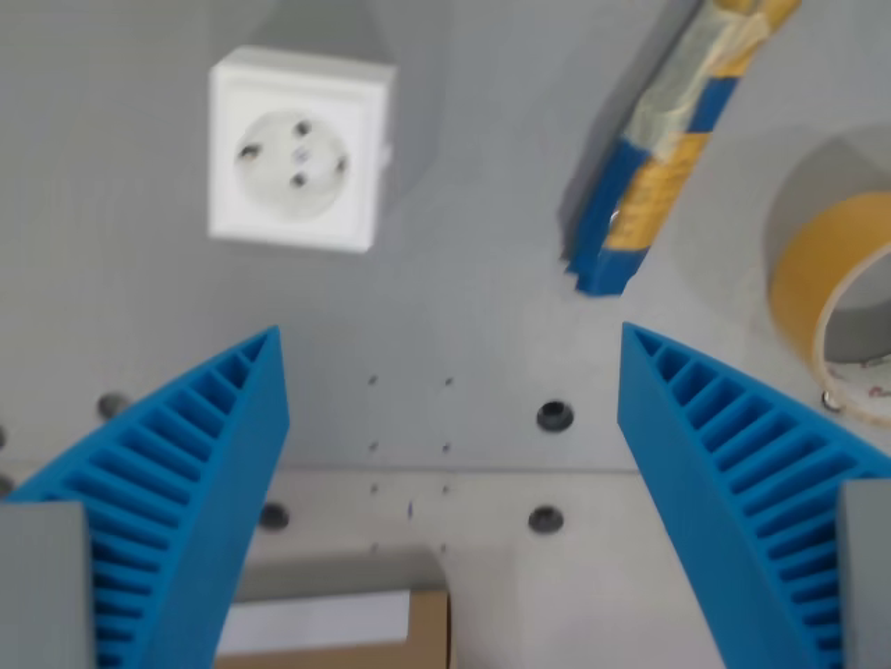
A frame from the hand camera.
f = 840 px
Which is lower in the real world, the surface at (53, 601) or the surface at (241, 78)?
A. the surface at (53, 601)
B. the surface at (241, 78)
B
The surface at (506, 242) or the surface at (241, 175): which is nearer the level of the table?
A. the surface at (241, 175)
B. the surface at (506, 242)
B
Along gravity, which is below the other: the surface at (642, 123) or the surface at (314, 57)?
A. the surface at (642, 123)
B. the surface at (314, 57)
B
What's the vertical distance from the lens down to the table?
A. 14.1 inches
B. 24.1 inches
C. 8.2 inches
A
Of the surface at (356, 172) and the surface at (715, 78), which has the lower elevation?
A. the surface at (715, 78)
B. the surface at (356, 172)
A
